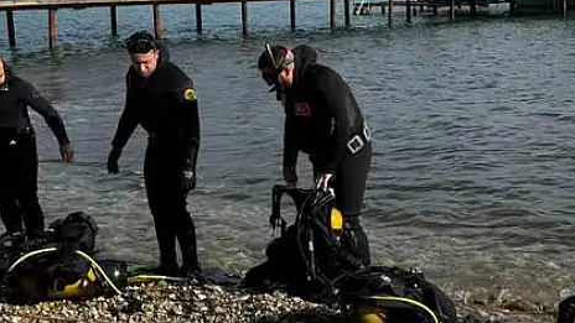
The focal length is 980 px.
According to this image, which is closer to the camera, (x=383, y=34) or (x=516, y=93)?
(x=516, y=93)

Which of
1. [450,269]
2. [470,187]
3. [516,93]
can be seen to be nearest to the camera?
[450,269]

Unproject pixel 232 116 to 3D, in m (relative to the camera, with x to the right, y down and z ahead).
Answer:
(-0.97, -0.81, 18.09)

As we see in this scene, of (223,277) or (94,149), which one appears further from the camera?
(94,149)

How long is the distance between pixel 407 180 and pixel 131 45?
5.99 meters

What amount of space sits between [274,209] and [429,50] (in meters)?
23.4

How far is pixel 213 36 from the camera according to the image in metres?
36.8

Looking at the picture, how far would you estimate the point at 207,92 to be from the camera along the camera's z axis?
2192 cm

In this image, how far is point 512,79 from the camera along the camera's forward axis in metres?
21.9

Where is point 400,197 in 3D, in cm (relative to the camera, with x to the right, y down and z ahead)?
(135, 43, 1161)

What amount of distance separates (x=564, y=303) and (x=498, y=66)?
67.7 ft

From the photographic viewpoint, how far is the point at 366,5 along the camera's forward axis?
45418 mm

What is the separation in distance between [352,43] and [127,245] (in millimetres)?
23538

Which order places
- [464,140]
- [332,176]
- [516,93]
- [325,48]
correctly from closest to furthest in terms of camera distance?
[332,176]
[464,140]
[516,93]
[325,48]

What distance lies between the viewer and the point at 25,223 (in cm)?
857

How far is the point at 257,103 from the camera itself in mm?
19624

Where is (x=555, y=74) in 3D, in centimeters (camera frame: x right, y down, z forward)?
(626, -204, 2242)

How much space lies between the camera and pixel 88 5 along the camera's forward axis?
94.9 feet

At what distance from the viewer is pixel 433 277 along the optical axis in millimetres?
8535

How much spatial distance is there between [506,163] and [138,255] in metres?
5.58

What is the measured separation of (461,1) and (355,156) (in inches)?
1548

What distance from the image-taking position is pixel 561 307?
15.8 feet

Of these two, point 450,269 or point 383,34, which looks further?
point 383,34
